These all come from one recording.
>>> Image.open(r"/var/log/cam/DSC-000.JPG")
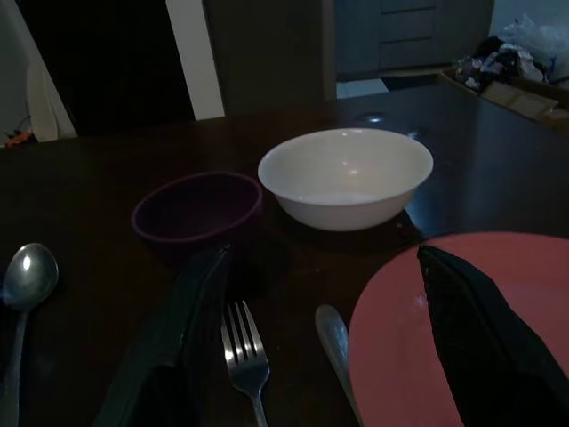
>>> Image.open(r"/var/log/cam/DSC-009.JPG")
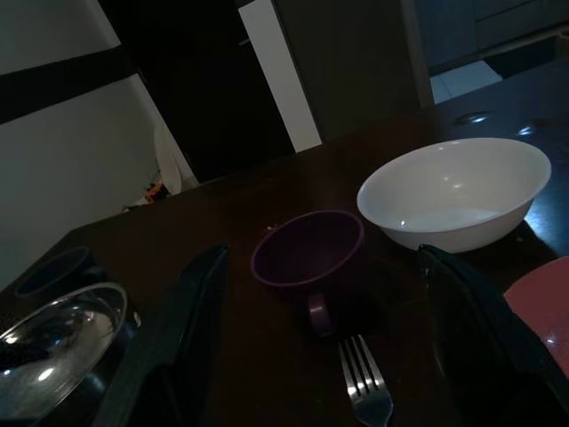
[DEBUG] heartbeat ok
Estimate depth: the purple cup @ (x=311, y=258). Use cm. 33.7 centimeters
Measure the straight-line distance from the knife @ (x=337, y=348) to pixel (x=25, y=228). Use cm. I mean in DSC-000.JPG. 37.0 centimeters
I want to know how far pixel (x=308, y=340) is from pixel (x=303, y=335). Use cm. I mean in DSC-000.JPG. 0.4 centimeters
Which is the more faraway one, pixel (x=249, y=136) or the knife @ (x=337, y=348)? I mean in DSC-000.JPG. Pixel (x=249, y=136)
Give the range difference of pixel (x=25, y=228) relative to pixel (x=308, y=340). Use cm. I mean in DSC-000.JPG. 16.5 centimeters
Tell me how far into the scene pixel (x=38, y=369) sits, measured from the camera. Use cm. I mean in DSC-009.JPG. 33.8 centimeters
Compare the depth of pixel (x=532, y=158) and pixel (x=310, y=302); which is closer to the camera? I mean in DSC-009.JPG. Pixel (x=310, y=302)
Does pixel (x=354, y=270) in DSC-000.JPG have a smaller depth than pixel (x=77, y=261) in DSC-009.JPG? Yes
